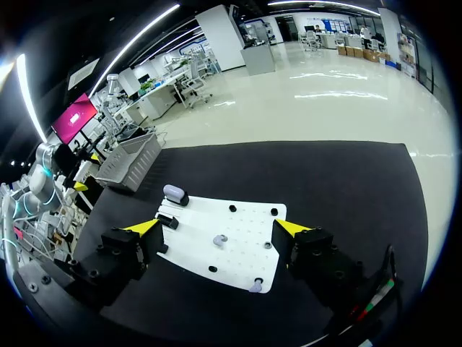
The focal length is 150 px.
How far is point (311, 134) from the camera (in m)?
1.343
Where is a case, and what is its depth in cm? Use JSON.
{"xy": [174, 192], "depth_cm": 30.9}
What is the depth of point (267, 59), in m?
2.880
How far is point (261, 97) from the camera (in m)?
2.262
